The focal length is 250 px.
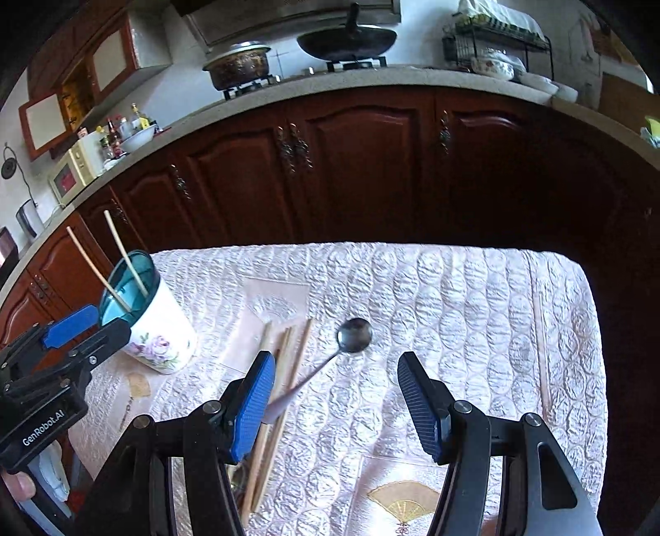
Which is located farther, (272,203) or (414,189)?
(272,203)

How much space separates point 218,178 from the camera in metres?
0.699

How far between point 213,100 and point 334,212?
3.077 ft

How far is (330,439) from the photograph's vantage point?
0.217 metres

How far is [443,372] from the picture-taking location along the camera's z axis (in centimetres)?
24.0

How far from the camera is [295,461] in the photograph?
0.207 m

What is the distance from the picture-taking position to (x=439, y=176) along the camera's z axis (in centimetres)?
64.2

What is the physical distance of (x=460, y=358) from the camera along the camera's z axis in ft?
0.796

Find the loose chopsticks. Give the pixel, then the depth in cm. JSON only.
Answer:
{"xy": [285, 363], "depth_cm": 28.0}

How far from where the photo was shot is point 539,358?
0.205 metres

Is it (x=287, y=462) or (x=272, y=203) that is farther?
(x=272, y=203)

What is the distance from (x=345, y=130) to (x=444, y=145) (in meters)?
0.277

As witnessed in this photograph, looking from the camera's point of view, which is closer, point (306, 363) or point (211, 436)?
point (211, 436)

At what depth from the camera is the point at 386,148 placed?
60.5cm

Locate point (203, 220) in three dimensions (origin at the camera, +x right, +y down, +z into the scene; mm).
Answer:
(-474, -269, 824)

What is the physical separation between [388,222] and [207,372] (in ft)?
2.257

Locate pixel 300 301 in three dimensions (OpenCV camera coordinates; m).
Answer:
(-0.040, 0.010, 0.323)

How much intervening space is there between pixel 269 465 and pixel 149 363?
0.209 m
